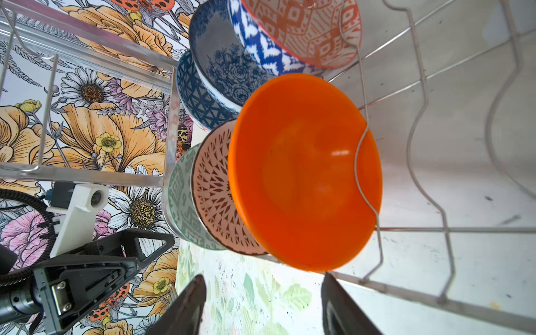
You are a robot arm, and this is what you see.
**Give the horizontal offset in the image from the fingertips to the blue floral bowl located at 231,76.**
That's 3.4 centimetres left.

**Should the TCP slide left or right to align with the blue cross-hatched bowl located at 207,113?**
Left.

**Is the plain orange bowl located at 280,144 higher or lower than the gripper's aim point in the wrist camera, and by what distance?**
Just 4.6 centimetres up.

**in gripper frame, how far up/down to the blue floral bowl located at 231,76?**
The up/down offset of the blue floral bowl located at 231,76 from the tool axis, in the gripper's own frame, is 8.8 centimetres up.

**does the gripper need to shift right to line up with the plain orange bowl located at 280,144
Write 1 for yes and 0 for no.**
1

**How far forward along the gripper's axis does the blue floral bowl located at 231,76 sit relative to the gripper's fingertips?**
The blue floral bowl located at 231,76 is 18.8 centimetres ahead.

